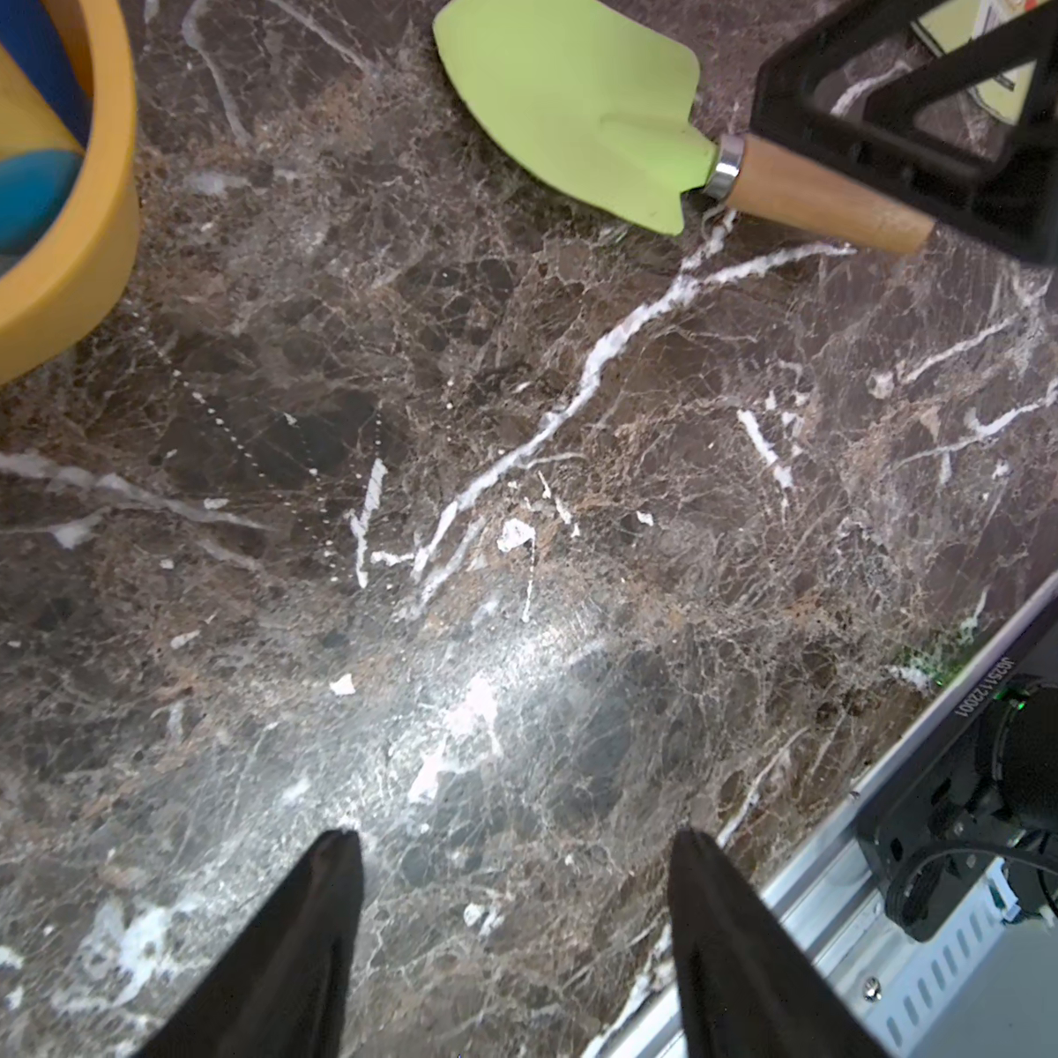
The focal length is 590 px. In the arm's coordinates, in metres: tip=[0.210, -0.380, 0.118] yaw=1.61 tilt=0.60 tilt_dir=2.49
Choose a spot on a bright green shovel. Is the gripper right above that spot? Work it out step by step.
Bright green shovel: at (577, 85)
Where the gripper would land: (388, 689)
Error right in the image ≈ 0.061 m
Error up in the image ≈ 0.185 m
Image right, in the arm's axes = (cos(yaw), sin(yaw)) = (cos(1.61), sin(1.61)) = (-0.039, 0.999)
Image up, in the arm's axes = (-sin(yaw), cos(yaw)) = (-0.999, -0.039)
Move = error right * image right + error up * image up = 0.061 * (-0.039, 0.999) + 0.185 * (-0.999, -0.039) = (-0.187, 0.054) m
Goal = tip + move = (0.210, -0.380) + (-0.187, 0.054) = (0.023, -0.326) m
Length of the move = sqrt((-0.187)^2 + 0.054^2) = 0.195 m
Lined up (within 0.02 m)? 0.195 >= 0.02, so no
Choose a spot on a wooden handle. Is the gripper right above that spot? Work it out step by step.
Wooden handle: at (789, 189)
Where the gripper would land: (388, 689)
Error right in the image ≈ 0.132 m
Error up in the image ≈ 0.157 m
Image right, in the arm's axes = (cos(yaw), sin(yaw)) = (cos(1.61), sin(1.61)) = (-0.039, 0.999)
Image up, in the arm's axes = (-sin(yaw), cos(yaw)) = (-0.999, -0.039)
Move = error right * image right + error up * image up = 0.132 * (-0.039, 0.999) + 0.157 * (-0.999, -0.039) = (-0.162, 0.126) m
Goal = tip + move = (0.210, -0.380) + (-0.162, 0.126) = (0.048, -0.254) m
Length of the move = sqrt((-0.162)^2 + 0.126^2) = 0.205 m
Lined up (within 0.02 m)? 0.205 >= 0.02, so no
